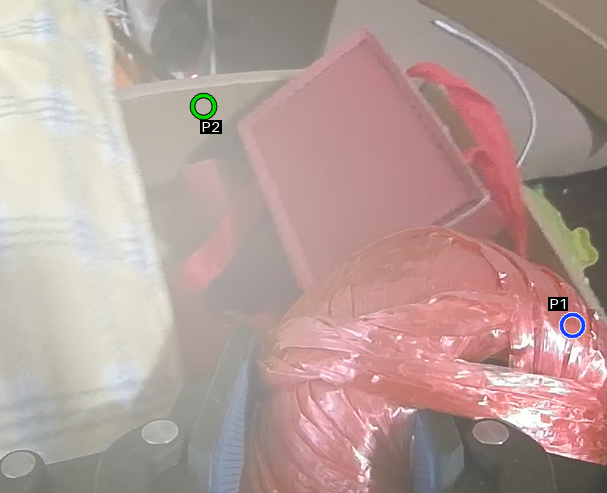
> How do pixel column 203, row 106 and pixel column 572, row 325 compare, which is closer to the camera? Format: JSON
{"result": "pixel column 572, row 325"}
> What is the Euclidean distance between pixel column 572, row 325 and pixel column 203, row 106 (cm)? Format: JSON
{"result_cm": 26.1}
